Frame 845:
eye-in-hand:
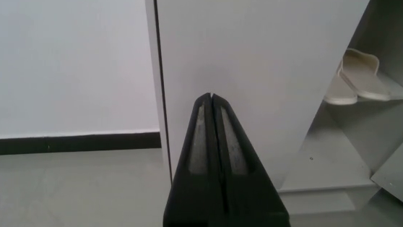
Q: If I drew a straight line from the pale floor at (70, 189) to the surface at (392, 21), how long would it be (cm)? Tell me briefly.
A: Around 86.9 cm, point to point.
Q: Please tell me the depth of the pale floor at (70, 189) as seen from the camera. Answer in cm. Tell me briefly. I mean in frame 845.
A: Close to 64.6 cm.
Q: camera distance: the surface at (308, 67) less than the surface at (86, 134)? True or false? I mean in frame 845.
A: true
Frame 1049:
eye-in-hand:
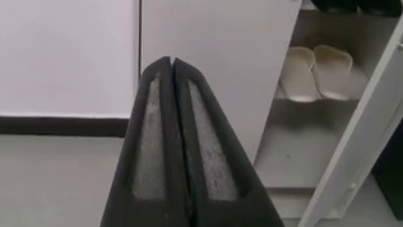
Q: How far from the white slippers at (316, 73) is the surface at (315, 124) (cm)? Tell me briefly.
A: Roughly 22.9 cm in a straight line.
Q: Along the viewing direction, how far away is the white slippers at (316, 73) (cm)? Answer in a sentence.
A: It's about 89.5 cm away.
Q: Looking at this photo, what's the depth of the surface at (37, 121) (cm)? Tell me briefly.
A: Around 108.9 cm.
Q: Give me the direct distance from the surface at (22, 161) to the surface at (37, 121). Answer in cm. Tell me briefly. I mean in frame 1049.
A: Roughly 11.3 cm.
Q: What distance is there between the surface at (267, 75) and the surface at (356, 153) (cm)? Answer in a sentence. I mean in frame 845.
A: My estimate is 45.2 cm.
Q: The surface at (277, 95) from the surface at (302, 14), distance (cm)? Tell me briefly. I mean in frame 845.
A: Around 10.6 cm.
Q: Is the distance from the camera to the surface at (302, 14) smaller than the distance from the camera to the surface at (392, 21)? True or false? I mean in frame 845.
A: true
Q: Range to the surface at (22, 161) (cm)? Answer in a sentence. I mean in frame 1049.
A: The depth is 105.8 cm.
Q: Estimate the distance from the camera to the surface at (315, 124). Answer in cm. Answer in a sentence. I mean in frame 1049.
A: It's 109.2 cm away.
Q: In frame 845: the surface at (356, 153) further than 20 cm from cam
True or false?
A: true
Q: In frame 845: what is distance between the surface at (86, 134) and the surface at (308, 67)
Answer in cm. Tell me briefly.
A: About 63.8 cm.
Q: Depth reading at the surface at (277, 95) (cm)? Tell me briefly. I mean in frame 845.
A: 32.0 cm from the camera.
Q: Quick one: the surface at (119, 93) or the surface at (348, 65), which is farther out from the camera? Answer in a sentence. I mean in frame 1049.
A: That's the surface at (119, 93).
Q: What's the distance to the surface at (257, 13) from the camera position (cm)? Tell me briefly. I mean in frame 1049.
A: Around 62.3 cm.
